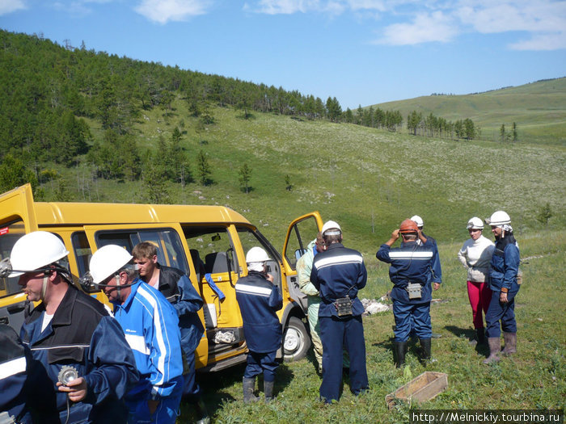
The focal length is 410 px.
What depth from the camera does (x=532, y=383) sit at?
4.99 meters

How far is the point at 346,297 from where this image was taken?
489cm

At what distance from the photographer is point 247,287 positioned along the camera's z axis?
5012 millimetres

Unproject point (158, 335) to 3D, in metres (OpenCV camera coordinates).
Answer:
(-0.88, 0.88, 2.90)

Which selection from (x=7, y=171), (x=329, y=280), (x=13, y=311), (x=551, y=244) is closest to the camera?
(x=13, y=311)

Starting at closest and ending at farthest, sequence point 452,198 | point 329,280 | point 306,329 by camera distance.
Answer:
point 329,280 → point 306,329 → point 452,198

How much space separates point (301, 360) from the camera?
22.4ft

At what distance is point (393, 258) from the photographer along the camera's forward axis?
5926mm

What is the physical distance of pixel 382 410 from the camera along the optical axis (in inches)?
180

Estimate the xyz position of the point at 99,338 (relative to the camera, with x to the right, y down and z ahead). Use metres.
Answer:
(-1.05, 0.73, 2.34)

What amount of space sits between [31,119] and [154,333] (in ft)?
285

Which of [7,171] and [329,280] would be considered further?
[7,171]

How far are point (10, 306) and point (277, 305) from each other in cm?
282

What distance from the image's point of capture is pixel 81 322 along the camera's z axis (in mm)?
2453

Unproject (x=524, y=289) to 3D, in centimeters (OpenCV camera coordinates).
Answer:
(685, 220, 1157)

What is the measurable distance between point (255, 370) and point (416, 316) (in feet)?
8.01

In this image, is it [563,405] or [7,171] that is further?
[7,171]

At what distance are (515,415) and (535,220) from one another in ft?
175

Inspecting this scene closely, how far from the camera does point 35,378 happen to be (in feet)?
6.79

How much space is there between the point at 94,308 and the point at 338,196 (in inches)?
2248

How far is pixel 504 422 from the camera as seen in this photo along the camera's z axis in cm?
413

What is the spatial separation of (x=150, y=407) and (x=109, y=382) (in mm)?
870

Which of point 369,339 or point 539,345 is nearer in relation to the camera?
point 539,345
